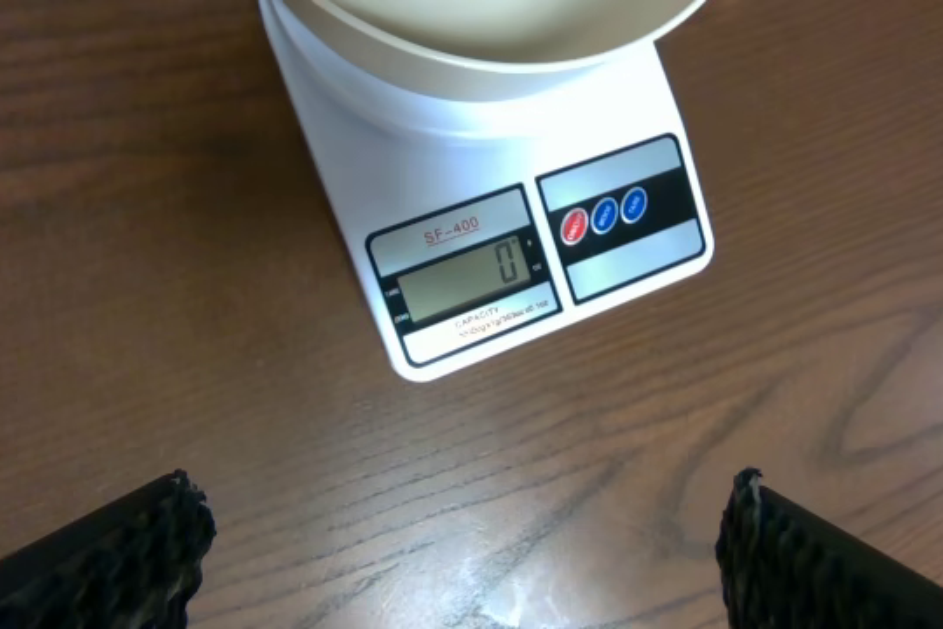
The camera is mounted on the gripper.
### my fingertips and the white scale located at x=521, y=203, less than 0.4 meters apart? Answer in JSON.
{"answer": true}

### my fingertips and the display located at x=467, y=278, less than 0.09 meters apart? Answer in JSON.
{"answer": false}

